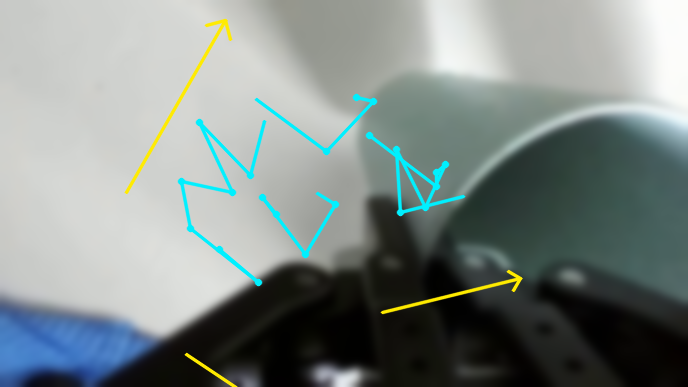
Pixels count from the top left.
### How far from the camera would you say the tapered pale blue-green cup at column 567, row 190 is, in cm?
21.0

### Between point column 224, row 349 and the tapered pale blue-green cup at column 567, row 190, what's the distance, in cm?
14.9

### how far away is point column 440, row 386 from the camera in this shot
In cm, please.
8.6

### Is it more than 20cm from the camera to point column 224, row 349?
no

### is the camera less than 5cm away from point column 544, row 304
no

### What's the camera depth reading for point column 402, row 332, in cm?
9.9

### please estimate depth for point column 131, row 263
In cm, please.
30.2

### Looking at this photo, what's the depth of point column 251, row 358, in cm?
10.1

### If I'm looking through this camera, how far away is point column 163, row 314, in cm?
31.8

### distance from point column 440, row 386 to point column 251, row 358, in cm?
3.3

